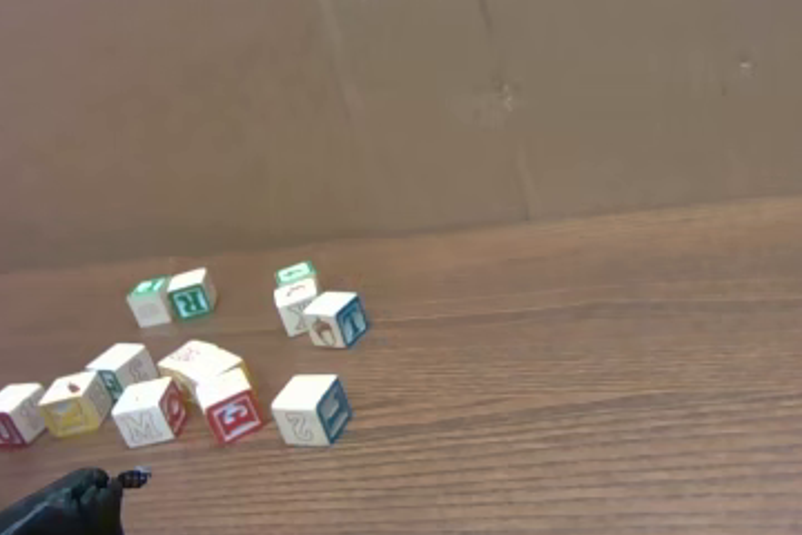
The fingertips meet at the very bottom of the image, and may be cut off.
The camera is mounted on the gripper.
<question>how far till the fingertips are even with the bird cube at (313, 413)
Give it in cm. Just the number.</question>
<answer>26.4</answer>
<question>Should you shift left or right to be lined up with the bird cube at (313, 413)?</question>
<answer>left</answer>
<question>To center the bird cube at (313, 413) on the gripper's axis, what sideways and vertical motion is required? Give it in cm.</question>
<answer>11.0 left, then 18.9 down</answer>
